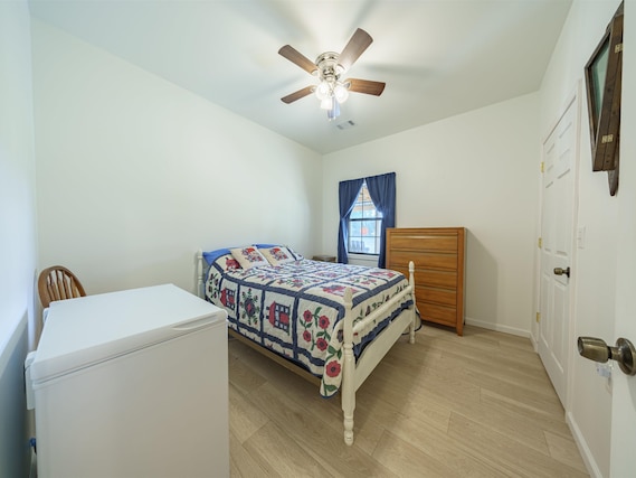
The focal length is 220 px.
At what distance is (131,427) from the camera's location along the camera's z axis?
75cm

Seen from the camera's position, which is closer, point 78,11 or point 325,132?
point 78,11

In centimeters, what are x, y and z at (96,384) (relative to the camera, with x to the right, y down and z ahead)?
(-68, 45, 69)

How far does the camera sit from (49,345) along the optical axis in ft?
2.31

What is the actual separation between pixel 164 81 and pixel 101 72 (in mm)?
509

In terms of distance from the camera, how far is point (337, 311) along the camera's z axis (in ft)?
4.50

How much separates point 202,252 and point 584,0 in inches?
143

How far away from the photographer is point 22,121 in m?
1.37

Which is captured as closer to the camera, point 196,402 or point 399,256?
point 196,402

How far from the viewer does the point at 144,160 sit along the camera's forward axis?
2239 mm

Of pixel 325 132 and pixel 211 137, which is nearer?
pixel 211 137

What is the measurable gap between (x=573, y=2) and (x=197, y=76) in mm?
3059

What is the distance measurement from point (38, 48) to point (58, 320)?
223 cm

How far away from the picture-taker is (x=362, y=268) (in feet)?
8.34

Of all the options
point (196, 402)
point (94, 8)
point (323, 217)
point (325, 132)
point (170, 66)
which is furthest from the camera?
point (323, 217)

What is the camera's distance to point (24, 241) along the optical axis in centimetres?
128

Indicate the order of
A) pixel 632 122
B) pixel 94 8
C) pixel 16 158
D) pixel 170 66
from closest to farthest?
pixel 632 122
pixel 16 158
pixel 94 8
pixel 170 66

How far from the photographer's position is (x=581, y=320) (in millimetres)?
1248

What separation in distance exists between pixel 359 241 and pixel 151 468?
11.5 ft

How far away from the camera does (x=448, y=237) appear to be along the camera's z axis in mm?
2604

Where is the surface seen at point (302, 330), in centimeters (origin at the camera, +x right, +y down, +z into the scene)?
(-10, 63, 151)

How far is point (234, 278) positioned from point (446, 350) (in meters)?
2.26

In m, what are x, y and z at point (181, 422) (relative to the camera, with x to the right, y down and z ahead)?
(-0.52, 0.71, 0.87)
